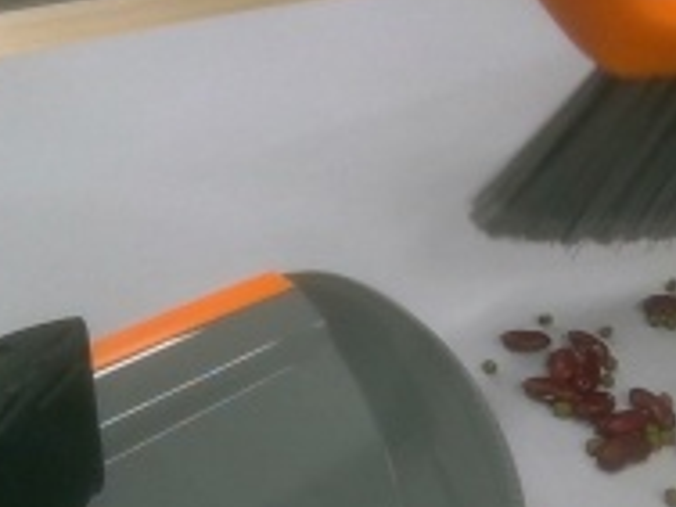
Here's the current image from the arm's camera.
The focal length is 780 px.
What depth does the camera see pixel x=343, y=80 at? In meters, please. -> 0.388 meters.
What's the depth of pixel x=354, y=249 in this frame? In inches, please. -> 11.2 inches.
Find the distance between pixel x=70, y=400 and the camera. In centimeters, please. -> 7.7 centimeters.
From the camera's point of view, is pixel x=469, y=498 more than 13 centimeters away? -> Yes.
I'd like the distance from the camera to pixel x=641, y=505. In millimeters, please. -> 205 millimeters.
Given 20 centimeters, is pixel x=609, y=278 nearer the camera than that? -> No.
